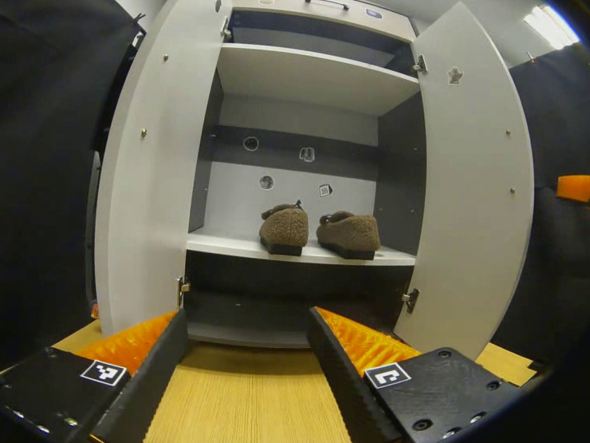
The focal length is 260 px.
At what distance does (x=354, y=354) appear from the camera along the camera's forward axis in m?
0.100

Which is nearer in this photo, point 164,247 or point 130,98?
point 130,98

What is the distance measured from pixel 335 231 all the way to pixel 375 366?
38.4 centimetres

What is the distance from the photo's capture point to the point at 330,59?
42.1 cm

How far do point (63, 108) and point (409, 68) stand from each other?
1072 millimetres

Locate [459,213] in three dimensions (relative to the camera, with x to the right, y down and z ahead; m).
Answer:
(0.287, -0.008, 0.375)

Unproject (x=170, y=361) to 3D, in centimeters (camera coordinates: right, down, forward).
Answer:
(-5.9, 8.3, 10.1)

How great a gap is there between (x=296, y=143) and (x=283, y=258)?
40.3 cm

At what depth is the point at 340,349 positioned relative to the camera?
0.344ft

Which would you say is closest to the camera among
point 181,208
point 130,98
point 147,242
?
point 130,98

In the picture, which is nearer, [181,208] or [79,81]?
[181,208]

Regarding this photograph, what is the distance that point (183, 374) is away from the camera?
383mm

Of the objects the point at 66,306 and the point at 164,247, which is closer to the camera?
the point at 164,247

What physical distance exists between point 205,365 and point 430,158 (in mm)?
671

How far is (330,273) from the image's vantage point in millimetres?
695

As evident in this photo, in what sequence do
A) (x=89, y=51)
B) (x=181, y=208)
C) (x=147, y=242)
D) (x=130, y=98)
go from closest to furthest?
(x=130, y=98), (x=147, y=242), (x=181, y=208), (x=89, y=51)

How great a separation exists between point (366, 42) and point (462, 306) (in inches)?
28.44

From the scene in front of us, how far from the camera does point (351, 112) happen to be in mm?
675

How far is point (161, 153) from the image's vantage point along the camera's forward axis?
240mm

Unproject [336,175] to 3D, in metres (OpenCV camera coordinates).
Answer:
(0.118, -0.145, 0.703)

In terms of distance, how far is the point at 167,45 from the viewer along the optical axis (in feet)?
0.567

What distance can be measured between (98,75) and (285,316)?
1166mm

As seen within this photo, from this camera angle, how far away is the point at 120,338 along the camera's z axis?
0.291ft
